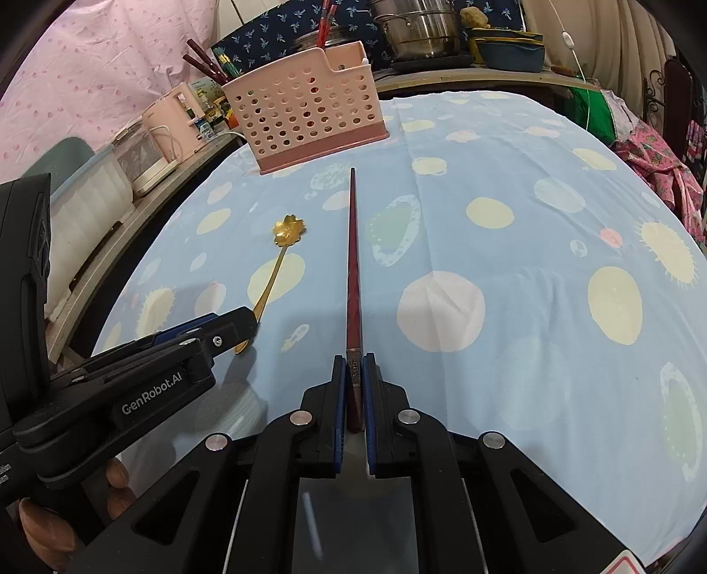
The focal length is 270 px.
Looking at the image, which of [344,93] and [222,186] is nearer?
[344,93]

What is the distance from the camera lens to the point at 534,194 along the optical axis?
166 millimetres

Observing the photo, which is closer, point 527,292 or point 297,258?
point 527,292

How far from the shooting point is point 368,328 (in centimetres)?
13.9

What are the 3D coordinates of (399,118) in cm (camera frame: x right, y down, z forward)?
(6.8, -27.4, 35.2)

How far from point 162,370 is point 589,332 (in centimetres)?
17.9

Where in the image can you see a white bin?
(89, 198)

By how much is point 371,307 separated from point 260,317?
0.072 meters

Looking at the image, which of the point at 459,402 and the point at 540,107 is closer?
the point at 459,402

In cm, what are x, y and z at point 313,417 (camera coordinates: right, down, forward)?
(-1.2, 3.5, 7.4)

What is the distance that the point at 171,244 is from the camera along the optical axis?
0.303 m

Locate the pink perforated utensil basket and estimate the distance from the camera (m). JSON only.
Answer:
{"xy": [309, 115], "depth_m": 0.285}

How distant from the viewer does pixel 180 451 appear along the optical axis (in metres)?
0.119

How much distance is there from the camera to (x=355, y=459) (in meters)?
0.099

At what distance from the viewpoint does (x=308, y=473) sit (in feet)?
0.204

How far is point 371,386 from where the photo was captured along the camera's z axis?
0.092 metres

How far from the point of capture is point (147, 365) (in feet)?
0.217

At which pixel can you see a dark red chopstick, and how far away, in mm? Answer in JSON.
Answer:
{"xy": [353, 264], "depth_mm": 165}

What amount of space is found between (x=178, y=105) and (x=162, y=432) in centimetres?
89.7

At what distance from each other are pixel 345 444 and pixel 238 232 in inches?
8.81
